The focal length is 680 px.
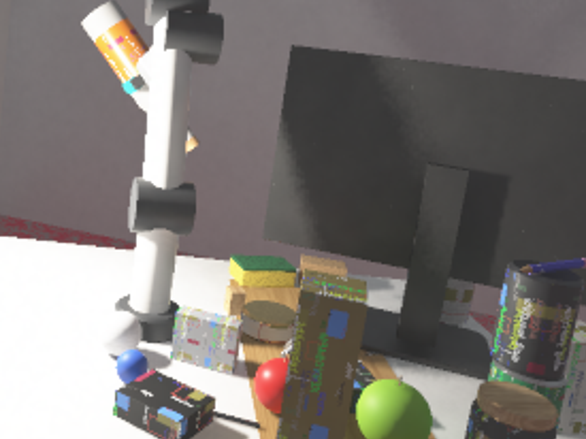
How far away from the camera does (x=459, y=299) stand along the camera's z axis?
47.98 inches

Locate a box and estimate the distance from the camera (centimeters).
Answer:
(320, 378), 68.6 centimeters

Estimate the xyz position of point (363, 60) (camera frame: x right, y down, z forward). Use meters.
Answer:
(0.103, -0.241, 1.044)

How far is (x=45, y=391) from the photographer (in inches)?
30.29

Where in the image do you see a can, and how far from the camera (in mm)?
[267,322], 1004 mm

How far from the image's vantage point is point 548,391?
799 millimetres

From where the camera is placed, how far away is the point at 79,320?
0.962m

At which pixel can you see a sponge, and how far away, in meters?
(263,271), 1.230 meters

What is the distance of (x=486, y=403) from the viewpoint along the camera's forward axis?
69.2 cm

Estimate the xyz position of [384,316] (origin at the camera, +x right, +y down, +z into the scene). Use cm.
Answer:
(14.2, 15.4, 118.4)

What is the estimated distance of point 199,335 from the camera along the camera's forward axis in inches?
35.22

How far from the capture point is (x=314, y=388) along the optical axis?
689 mm

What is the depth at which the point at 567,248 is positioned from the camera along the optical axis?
106.7 centimetres

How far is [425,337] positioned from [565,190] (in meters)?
0.291
